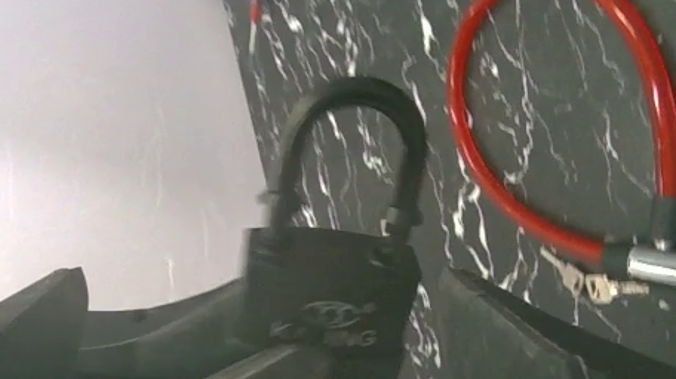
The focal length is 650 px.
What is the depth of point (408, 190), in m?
0.181
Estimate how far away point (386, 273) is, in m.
0.185
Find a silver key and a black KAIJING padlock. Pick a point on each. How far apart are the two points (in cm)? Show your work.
Silver key: pixel (604, 290), depth: about 41.1 cm
Black KAIJING padlock: pixel (332, 280), depth: about 18.4 cm
Offset across the image: about 19.9 cm
Depth offset = 41.1 - 18.4 = 22.7 cm
Straight-line distance = sqrt(offset across the image^2 + depth offset^2) = sqrt(19.9^2 + 22.7^2) = 30.2 cm
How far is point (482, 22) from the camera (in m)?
0.478
